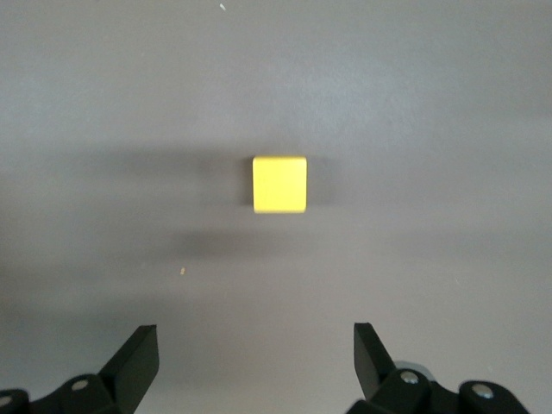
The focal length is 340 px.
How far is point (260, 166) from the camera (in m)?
0.300
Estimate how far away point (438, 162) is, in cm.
34.6
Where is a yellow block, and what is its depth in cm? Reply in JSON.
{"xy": [279, 176], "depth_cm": 30.3}
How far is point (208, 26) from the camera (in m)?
0.316
